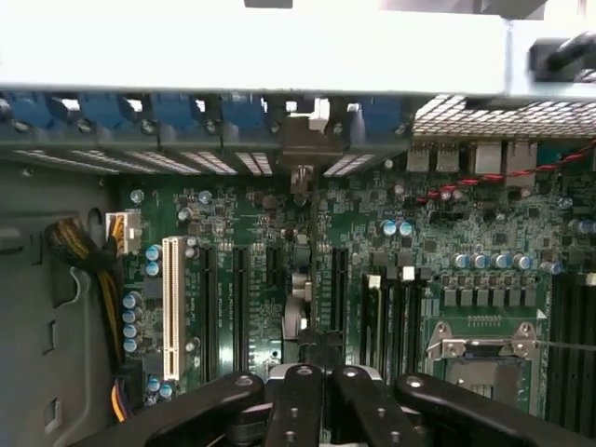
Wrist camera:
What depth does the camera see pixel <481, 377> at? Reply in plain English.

Its depth is about 23.6 centimetres.

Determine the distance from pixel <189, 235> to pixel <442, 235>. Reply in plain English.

15.9 centimetres

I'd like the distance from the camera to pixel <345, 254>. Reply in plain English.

It's 22.6 centimetres away.

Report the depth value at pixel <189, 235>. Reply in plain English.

The camera is 22.7 centimetres from pixel <189, 235>.

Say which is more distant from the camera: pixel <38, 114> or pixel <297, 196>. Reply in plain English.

Pixel <297, 196>, it's more distant.

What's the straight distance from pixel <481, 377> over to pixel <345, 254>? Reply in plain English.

Best guess: 12.2 centimetres.

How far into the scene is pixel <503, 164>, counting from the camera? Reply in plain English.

20.5 centimetres from the camera.

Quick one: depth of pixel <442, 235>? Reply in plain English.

The depth is 23.2 centimetres.

